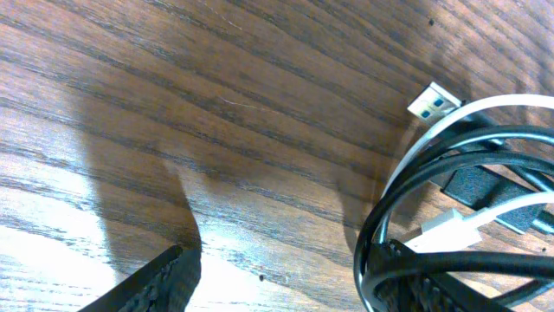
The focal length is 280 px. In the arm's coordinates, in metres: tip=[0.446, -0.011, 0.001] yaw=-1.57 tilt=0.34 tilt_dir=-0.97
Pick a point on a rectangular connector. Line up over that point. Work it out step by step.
Rectangular connector: at (435, 102)
Going straight down, the gripper lands at: (269, 241)
Error right in the picture: about 0.062 m
Error up in the picture: about 0.051 m
Picture right, in the arm's axes = (cos(yaw), sin(yaw)) = (cos(-1.57), sin(-1.57)) = (0.001, -1.000)
Picture up, in the arm's axes = (-sin(yaw), cos(yaw)) = (1.000, 0.001)
Move = error right * picture right + error up * picture up = 0.062 * (0.001, -1.000) + 0.051 * (1.000, 0.001) = (0.051, -0.062) m
Goal = tip + move = (0.446, -0.011) + (0.051, -0.062) = (0.497, -0.073) m
Length of the move = sqrt(0.051^2 + (-0.062)^2) = 0.080 m
Lined up before moving (within 0.02 m)? 0.080 >= 0.02, so no
